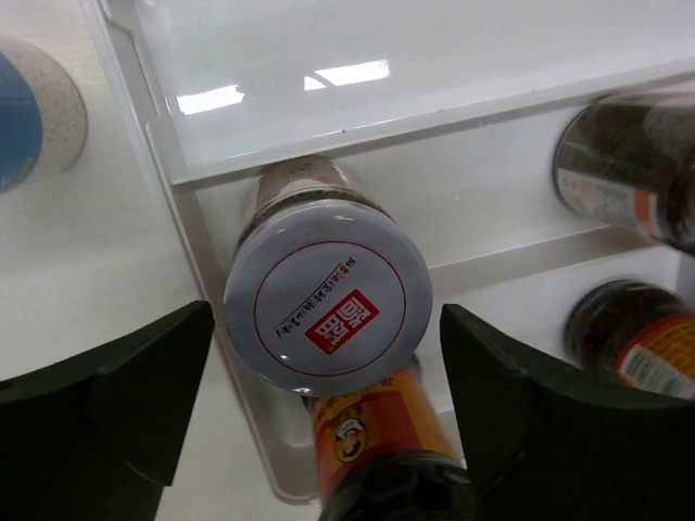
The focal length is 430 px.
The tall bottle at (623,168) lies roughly 137 millimeters from the fingertips.
